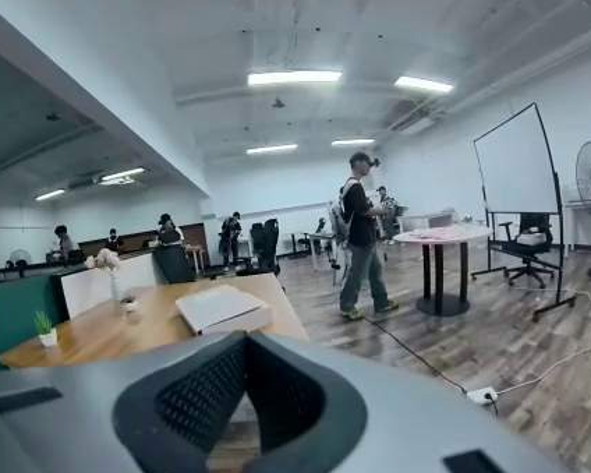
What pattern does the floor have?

The floor has a wood-plank pattern in mixed grey and brown tones.

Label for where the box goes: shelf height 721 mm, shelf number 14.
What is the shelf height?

The shelf height is 721 mm.

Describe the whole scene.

A large white room with strip lights on the ceiling holds desks, office chairs, a round table and a whiteboard on a wheeled stand. One person stands near the round table while others are spread around the back of the room. In the foreground are a wooden desk with a small potted plant and flowers, and part of a grey device with dark, textured jaws.

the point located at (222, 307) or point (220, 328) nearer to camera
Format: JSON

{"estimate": "point (220, 328)"}

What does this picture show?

It shows a wide-angle view of a bright indoor workspace where a person in a dark cap and top stands near a round table, with several others in the background.

